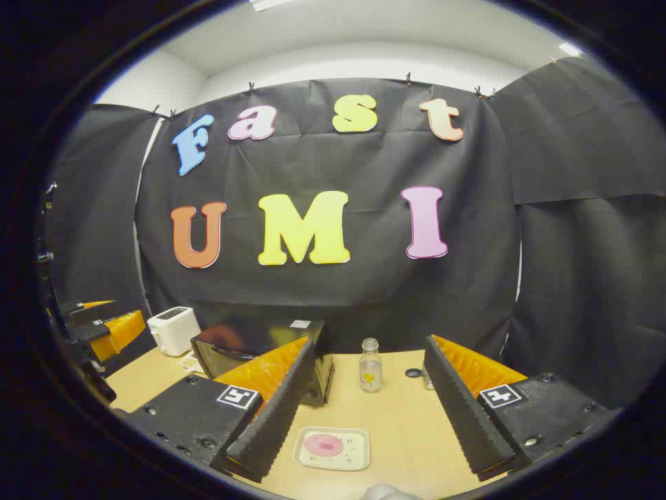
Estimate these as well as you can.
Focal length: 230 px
Give me the depth of the spot at pixel 241,170. Give it in cm.
Answer:
Somewhere near 87.9 cm.
Please tell me the depth of the dark lid near 413,373 as seen from the camera. Give it in cm.
Answer:
55.4 cm or so.
How much farther than the oven near 253,347 is the spot at pixel 189,335 from the camera (cm)?
Answer:
The gap is 24.9 cm.
Next, the distance between the dark lid near 413,373 and the spot at pixel 189,335. Give it in cm.
Answer:
About 86.1 cm apart.
The spot at pixel 390,264 — depth (cm)?
Answer:
Estimated at 80.5 cm.
how far is the oven near 253,347 from the spot at pixel 341,222 in real life
Give it in cm.
Answer:
That's roughly 57.6 cm.
